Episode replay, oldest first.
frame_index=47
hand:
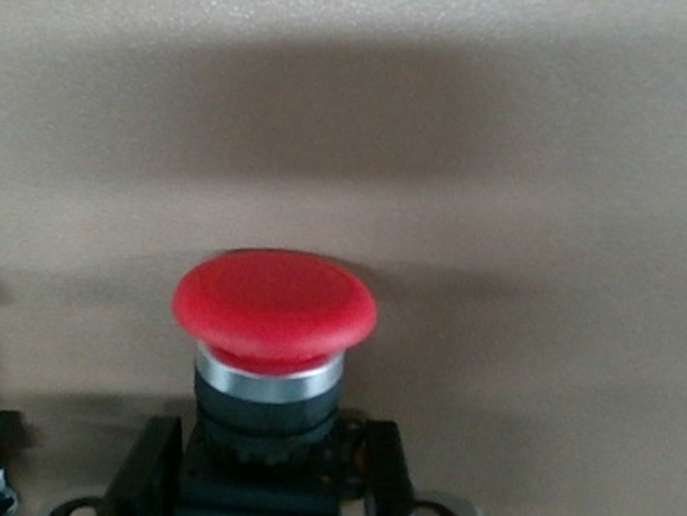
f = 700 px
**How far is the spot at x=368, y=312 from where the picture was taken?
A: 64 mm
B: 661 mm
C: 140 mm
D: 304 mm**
C

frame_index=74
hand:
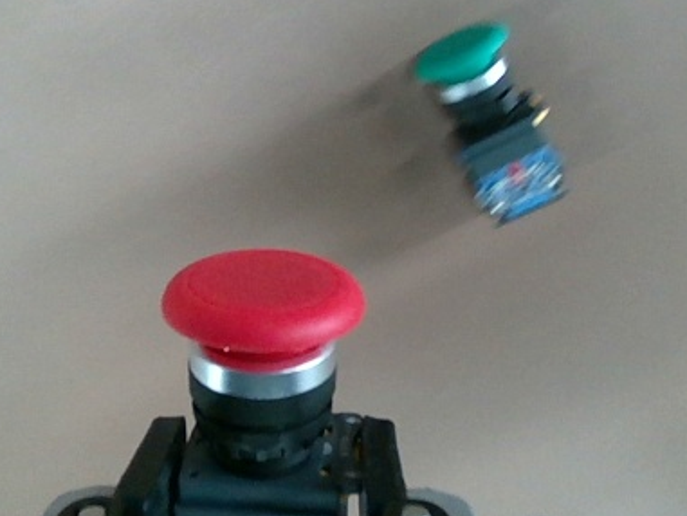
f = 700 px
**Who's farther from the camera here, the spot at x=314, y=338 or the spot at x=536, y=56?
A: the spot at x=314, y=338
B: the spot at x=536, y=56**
B

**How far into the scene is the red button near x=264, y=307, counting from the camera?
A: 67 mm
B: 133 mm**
B

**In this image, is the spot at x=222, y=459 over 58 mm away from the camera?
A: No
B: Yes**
B

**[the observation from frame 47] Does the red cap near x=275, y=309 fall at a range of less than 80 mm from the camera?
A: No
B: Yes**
A

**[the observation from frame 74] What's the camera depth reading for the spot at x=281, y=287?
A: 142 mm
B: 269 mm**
A

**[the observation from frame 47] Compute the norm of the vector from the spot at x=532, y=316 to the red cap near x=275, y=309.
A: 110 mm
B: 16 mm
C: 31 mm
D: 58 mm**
D

